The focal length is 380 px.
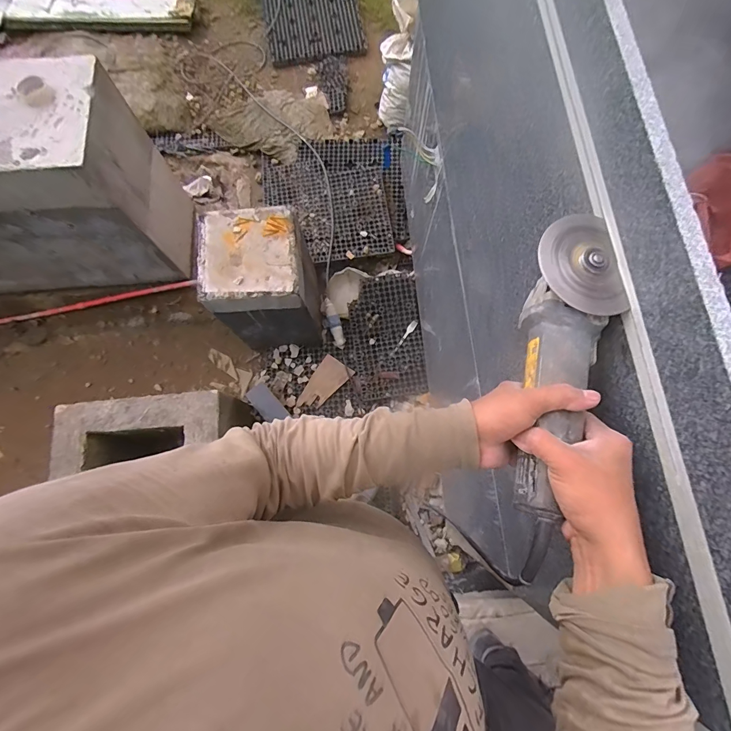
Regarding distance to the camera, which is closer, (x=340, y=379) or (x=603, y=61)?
(x=603, y=61)

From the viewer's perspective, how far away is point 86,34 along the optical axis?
5.773 feet

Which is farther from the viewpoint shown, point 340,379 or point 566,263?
point 340,379

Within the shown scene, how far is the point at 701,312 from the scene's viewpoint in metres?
0.28

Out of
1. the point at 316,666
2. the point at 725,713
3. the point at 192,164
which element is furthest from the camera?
the point at 192,164

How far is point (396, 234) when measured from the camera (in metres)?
1.60

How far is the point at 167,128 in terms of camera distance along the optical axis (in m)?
1.73

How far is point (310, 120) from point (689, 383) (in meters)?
1.89

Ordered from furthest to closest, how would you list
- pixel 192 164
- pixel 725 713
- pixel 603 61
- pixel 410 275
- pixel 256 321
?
pixel 192 164 → pixel 410 275 → pixel 256 321 → pixel 603 61 → pixel 725 713

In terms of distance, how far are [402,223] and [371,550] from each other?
149.3cm

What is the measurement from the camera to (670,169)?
0.988 ft

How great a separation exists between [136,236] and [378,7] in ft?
5.30

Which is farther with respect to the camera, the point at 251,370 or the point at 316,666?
the point at 251,370

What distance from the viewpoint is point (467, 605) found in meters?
1.08

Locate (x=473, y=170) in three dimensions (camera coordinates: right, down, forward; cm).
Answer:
(21.2, -38.4, 73.9)

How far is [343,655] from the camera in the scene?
206 mm

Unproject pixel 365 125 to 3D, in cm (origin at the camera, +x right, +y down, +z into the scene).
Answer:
(0.1, -110.1, 172.5)

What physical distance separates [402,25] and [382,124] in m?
0.39

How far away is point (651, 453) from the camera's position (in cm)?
33.7

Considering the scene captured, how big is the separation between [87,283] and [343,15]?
1730 millimetres

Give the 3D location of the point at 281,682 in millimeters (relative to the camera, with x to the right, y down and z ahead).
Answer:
(-38, 145, 172)

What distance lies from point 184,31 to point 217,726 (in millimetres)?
2512

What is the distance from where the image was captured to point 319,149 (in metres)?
1.66
